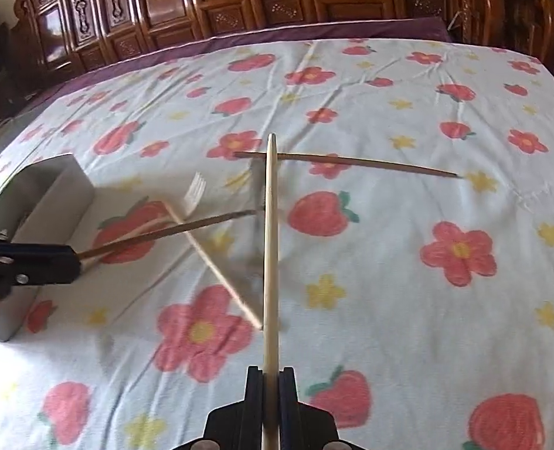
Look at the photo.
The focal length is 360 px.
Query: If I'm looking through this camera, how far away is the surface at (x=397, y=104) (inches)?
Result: Approximately 15.0 inches.
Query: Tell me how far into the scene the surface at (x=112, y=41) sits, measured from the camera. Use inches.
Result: Maybe 53.8 inches.
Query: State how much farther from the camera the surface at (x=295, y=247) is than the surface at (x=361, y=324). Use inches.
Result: About 2.1 inches.
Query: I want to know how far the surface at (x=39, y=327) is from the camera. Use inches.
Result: Somewhere near 10.0 inches.
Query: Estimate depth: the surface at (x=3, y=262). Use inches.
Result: About 5.7 inches from the camera.
